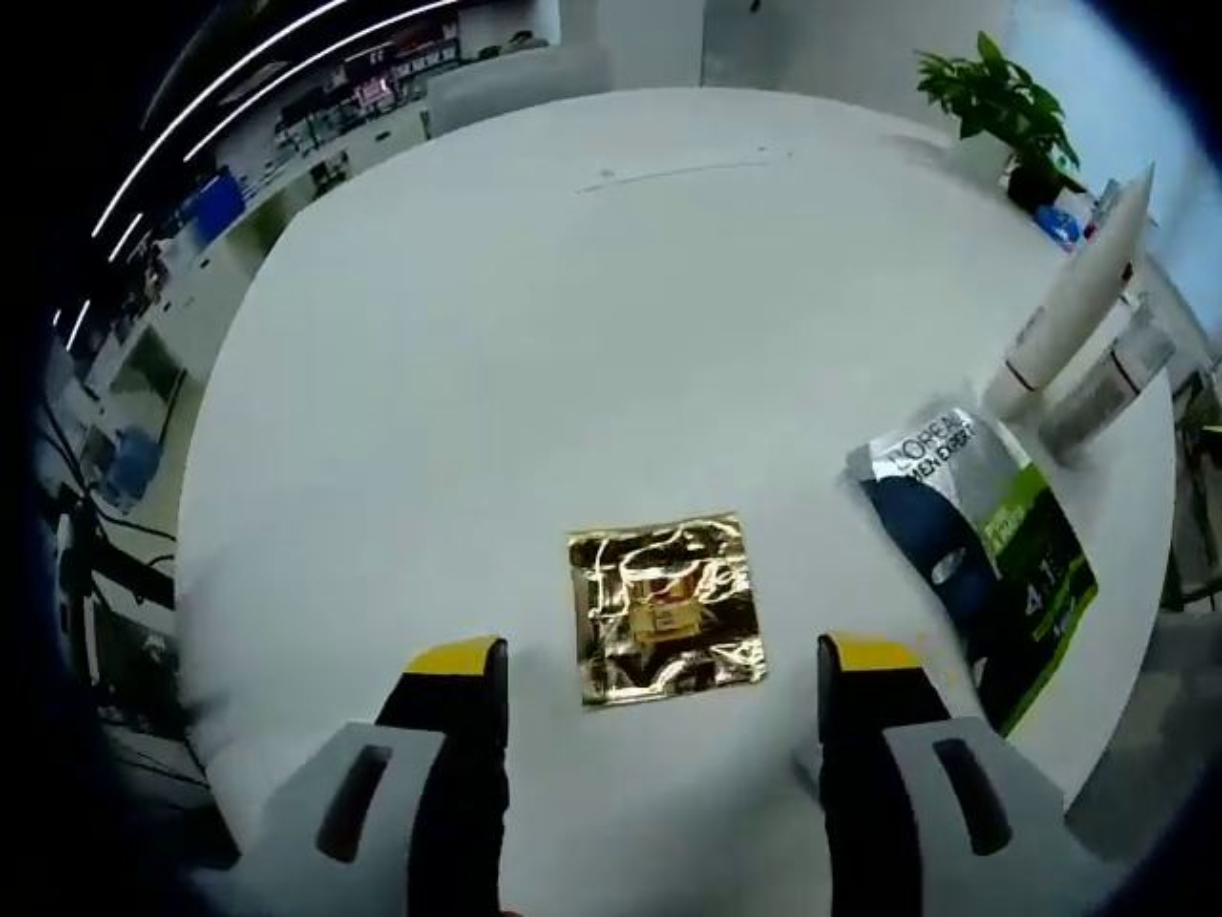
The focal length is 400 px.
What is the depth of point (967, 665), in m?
0.12
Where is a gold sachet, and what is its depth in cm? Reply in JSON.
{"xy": [669, 625], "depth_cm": 13.3}
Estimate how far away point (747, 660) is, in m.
0.13
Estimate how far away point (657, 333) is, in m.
0.20
